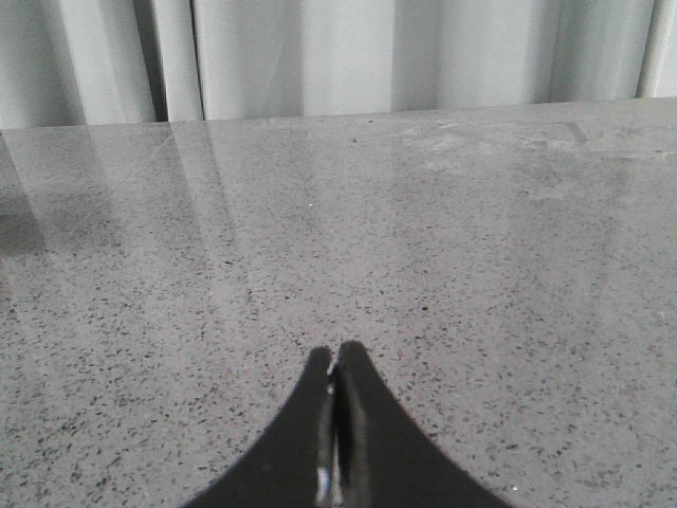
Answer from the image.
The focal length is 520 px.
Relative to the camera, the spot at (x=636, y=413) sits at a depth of 20.2cm.
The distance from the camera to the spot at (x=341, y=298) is 28.2cm.
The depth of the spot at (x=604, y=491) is 17.4cm.
